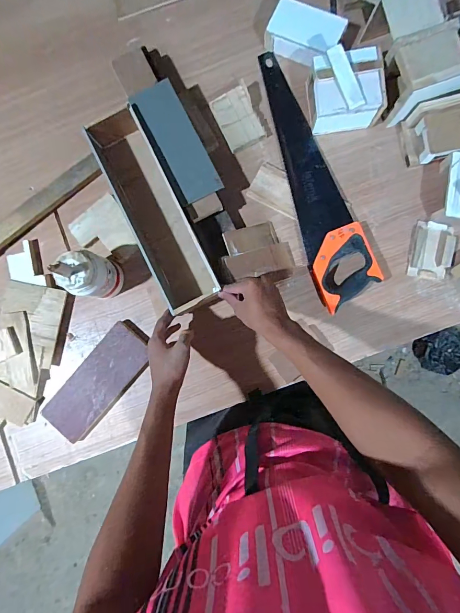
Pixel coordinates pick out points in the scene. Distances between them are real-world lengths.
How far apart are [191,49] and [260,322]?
0.603 meters

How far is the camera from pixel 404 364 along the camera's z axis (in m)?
1.382

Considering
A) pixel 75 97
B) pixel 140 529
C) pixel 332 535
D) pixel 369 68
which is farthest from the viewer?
pixel 75 97

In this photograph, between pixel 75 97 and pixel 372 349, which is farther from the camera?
pixel 75 97

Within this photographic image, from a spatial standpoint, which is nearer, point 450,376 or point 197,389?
point 197,389

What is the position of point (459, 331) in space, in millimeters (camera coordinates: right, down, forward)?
(925, 102, 1328)

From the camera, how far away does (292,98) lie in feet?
2.190

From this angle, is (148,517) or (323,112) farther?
(323,112)

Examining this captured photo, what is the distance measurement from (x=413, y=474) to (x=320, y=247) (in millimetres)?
419

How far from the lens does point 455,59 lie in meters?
0.562

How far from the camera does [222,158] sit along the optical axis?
26.10 inches

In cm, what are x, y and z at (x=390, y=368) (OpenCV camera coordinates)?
(67.4, 26.0, 138.0)

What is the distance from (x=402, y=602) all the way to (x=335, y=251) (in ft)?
1.681

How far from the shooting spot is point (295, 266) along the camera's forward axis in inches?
25.24

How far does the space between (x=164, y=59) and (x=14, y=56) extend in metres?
0.345

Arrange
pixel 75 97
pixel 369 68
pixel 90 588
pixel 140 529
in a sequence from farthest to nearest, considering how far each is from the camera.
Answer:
pixel 75 97, pixel 369 68, pixel 140 529, pixel 90 588

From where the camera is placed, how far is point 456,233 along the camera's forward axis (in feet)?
2.091

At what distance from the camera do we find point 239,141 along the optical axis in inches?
25.88

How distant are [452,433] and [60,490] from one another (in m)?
1.674

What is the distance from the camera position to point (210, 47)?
27.01 inches

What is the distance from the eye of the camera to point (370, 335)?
63.7 centimetres

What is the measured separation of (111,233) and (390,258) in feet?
1.810

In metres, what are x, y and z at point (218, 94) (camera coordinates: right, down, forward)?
(-0.024, -0.435, 0.674)
